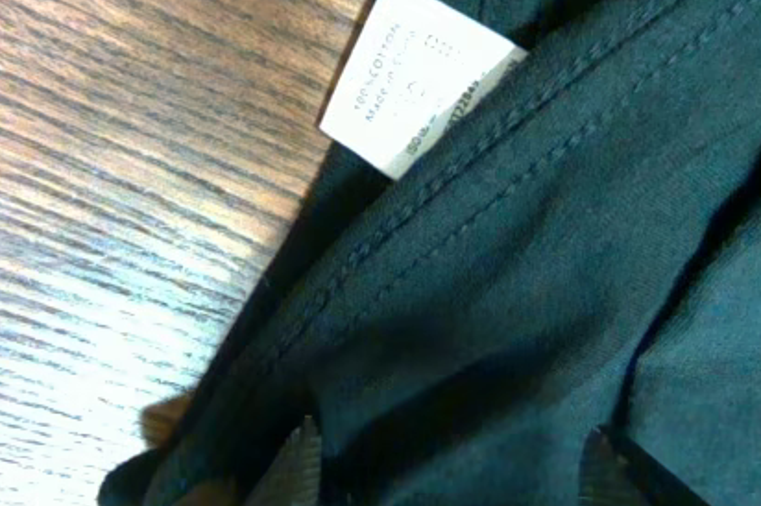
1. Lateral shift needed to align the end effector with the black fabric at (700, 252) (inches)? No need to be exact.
2 in right
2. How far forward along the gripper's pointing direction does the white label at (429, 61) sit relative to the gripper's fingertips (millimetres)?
24 mm
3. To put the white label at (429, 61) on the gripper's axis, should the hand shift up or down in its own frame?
up
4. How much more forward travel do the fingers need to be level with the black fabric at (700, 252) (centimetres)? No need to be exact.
3 cm
